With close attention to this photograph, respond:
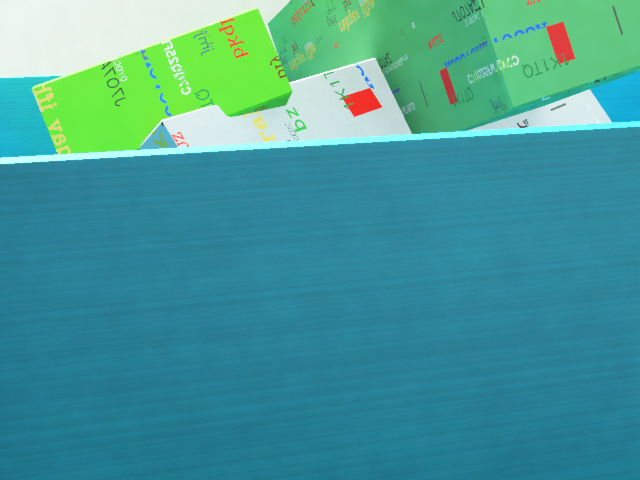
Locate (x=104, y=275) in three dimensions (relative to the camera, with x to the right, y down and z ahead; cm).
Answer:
(-4.6, 0.7, 24.3)

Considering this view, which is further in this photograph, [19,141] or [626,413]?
[19,141]

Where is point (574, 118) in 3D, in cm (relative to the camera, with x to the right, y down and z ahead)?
(9.9, -4.7, 44.7)

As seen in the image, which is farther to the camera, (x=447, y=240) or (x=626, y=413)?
(x=626, y=413)

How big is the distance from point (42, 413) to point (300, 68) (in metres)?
0.26

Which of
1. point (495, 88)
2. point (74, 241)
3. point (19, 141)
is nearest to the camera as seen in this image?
point (74, 241)

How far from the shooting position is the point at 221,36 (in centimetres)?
34.4

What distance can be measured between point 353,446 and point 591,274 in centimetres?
7.1

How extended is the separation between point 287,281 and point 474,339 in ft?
0.16

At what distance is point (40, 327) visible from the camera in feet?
0.79

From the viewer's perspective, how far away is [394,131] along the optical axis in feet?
1.25

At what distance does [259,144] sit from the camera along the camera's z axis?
0.836 feet

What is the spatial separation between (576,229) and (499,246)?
0.067 feet

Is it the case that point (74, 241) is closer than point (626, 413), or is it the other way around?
point (74, 241)

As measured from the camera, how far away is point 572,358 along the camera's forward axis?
0.925ft

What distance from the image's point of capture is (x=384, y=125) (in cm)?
38.0

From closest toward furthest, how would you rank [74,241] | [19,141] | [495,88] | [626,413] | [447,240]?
[74,241] → [447,240] → [626,413] → [495,88] → [19,141]

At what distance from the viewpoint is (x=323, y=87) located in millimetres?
371

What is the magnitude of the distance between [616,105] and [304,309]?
1.119ft

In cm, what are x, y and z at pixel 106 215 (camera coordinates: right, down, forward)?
(-4.5, -0.5, 24.1)

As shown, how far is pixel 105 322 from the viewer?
245 mm

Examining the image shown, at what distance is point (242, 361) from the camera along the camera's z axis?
0.26 metres
